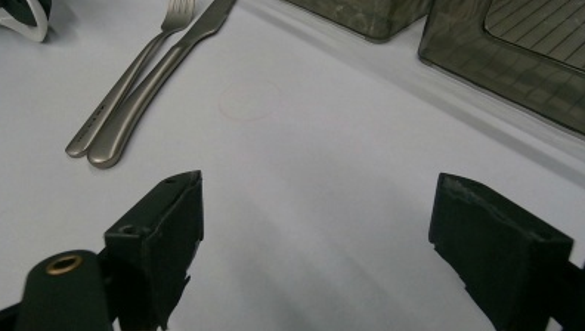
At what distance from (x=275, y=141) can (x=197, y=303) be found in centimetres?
8.8

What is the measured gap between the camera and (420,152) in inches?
6.40

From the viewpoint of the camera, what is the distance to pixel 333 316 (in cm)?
11.8

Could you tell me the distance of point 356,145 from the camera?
168mm

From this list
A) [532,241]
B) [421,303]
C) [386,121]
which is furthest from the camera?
[386,121]

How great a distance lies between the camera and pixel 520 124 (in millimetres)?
173

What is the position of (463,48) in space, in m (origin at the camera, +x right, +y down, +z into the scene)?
(0.098, -0.068, 0.186)

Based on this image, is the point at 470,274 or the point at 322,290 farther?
the point at 322,290

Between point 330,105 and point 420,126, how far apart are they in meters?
0.05

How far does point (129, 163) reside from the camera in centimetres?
17.1

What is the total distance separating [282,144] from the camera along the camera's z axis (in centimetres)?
17.2

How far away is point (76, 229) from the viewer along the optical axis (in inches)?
5.80

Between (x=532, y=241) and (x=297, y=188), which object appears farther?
(x=297, y=188)

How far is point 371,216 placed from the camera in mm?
142

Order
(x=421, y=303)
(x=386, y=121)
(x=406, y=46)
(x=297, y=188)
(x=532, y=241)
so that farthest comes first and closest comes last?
(x=406, y=46) → (x=386, y=121) → (x=297, y=188) → (x=421, y=303) → (x=532, y=241)

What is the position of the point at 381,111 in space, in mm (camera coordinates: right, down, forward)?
(50, -30, 182)

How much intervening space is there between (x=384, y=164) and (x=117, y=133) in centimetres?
14.7

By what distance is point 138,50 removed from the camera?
0.796ft

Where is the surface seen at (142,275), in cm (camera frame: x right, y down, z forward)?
(-2.9, 2.1, 6.1)

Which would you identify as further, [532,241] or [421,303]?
[421,303]

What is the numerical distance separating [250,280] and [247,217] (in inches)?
1.12

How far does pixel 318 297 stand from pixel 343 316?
0.01 meters

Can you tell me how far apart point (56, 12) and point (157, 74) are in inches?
6.86
